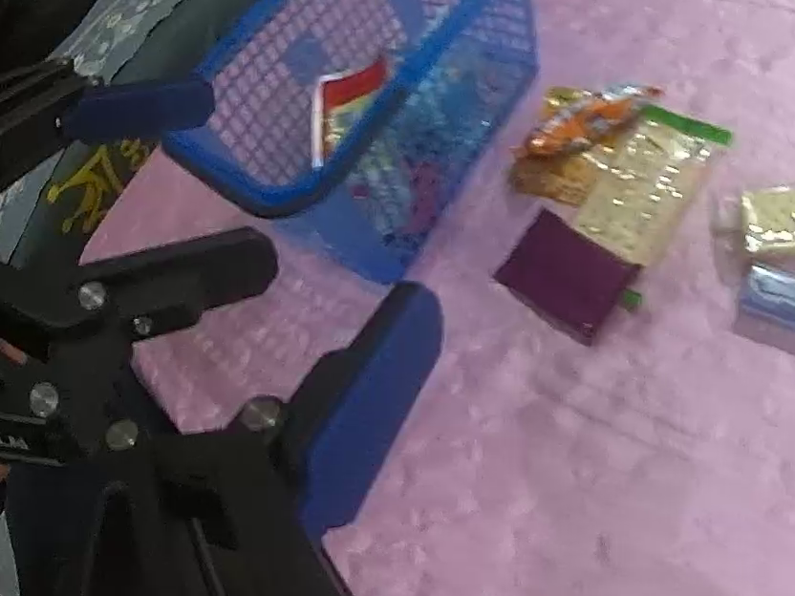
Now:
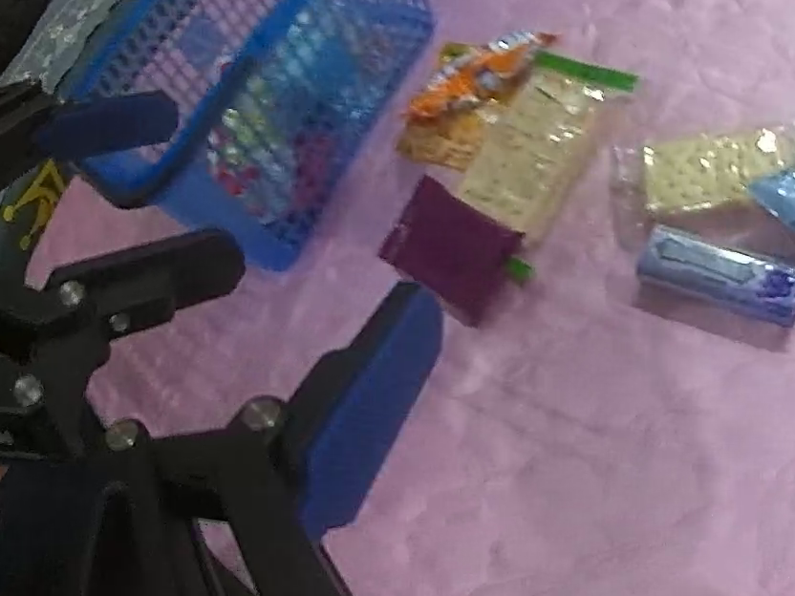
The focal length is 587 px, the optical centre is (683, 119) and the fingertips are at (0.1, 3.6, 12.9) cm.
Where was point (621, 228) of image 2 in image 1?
[720, 264]
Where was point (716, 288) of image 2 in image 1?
out of view
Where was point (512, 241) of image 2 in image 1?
[630, 272]
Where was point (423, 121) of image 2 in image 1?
[537, 158]
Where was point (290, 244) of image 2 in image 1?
[399, 259]
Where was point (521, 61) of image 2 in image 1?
[628, 110]
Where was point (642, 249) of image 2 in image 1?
[741, 283]
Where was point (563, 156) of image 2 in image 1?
[671, 199]
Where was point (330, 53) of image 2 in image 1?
[461, 88]
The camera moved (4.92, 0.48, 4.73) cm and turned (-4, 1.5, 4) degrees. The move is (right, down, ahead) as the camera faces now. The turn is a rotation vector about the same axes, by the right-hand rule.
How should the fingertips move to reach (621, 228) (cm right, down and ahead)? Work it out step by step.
Same point in image 1: (720, 264)
Lens distortion: small
Without the rotation = (720, 264) rotated by (4, -1.5, -4) degrees = (713, 219)
Disparity in x = 713 - 621 = 92 px
Pixels from centre = 713 - 683 = 30 px
Depth = (focal length * move right - pixels from centre * move ahead) / disparity = (587 * 4.92 - 30 * 4.73) / 92 = (2888.04 - 141.9) / 92 = 2746.14 / 92 = 29.8 cm
Right of the camera ≈ -3.2 cm
Down from the camera ≈ 5.7 cm
Offset = (right, down, depth) - fingertips = (-3.2, 5.7, 29.8) - (0.1, 3.6, 12.9) = (-3.3, 2.1, 16.9) cm
Would closing now pinch that exact spot? no
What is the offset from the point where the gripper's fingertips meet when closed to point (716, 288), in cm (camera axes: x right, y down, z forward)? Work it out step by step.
Same point in image 1: out of view, so can't triangulate
Depth ≈ 25.4 cm
Right of the camera ≈ 1.5 cm
Down from the camera ≈ 7.6 cm
Offset = (right, down, depth) - fingertips = (1.5, 7.6, 25.4) - (0.1, 3.6, 12.9) = (1.4, 4.0, 12.5) cm
Would closing now pinch that exact spot? no
